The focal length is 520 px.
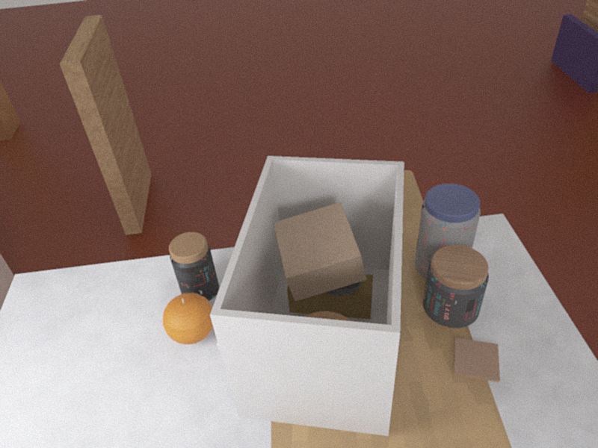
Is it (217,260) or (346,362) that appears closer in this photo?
(346,362)

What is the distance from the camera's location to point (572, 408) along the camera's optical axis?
67.8 centimetres

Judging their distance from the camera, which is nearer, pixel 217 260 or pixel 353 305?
pixel 353 305

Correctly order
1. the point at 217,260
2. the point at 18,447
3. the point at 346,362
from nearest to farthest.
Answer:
the point at 346,362, the point at 18,447, the point at 217,260

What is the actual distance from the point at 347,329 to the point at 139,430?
1.156ft

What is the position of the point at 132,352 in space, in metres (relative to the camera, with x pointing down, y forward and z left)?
(0.196, 0.788, 0.254)

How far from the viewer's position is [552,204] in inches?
86.68

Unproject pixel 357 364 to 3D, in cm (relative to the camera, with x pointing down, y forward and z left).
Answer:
(15.6, 57.0, -6.5)

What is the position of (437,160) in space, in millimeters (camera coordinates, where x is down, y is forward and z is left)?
(-304, 2486, -668)

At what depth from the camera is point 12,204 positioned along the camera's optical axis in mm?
2429

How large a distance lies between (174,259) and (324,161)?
271mm

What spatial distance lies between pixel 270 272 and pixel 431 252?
0.255m

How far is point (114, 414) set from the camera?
713 mm

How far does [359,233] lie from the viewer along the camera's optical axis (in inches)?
32.80

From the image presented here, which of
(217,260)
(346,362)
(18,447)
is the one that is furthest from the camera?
(217,260)

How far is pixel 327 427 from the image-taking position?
0.677m

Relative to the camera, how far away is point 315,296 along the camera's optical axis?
0.786 metres

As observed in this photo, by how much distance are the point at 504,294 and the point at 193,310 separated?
48.8 centimetres

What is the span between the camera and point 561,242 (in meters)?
2.030

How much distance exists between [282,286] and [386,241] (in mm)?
188

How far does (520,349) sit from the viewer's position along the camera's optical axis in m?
0.751

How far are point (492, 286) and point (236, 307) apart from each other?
1.470ft

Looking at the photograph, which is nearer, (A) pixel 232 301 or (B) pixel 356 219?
(A) pixel 232 301
